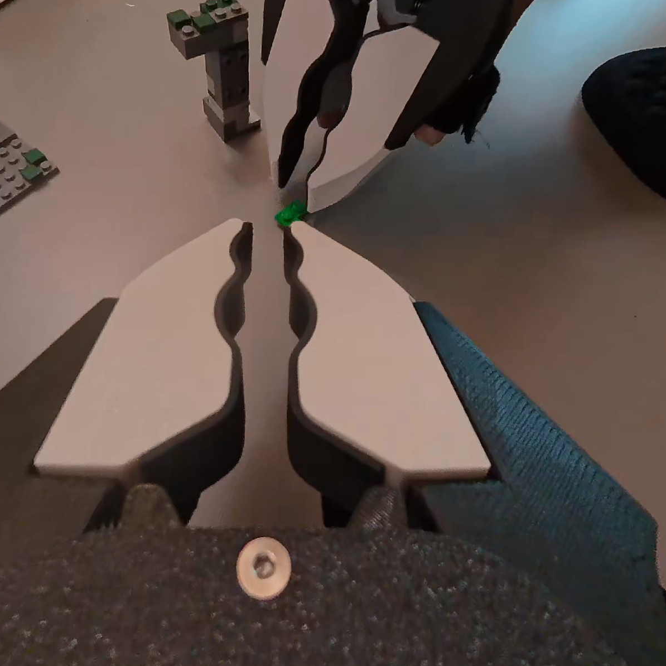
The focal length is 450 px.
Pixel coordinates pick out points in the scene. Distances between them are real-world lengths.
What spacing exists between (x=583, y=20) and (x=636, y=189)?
0.545 ft

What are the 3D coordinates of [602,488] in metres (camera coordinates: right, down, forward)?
(0.036, 0.020, 0.073)

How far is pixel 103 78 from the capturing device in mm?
234

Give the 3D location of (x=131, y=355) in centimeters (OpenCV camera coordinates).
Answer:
(-3.7, 0.3, 7.8)

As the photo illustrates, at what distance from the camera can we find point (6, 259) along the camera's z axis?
185mm

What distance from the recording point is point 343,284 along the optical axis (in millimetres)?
100

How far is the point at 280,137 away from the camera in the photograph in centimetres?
18.9

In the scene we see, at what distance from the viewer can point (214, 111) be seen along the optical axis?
0.217m

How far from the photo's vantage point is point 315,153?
24.1 centimetres

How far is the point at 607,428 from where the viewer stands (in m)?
0.210

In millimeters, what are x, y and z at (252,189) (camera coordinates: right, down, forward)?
(-44, -78, 224)

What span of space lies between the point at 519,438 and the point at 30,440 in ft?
0.238

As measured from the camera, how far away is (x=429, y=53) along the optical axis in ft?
0.471

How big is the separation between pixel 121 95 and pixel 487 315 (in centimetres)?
23.5

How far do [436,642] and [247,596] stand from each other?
19 mm

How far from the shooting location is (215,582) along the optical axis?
0.052m

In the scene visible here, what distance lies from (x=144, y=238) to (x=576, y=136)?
0.259 m
